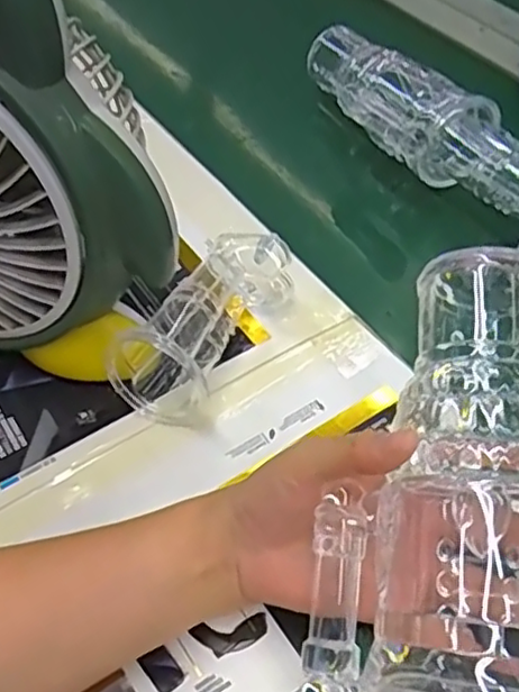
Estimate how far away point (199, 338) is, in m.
0.425
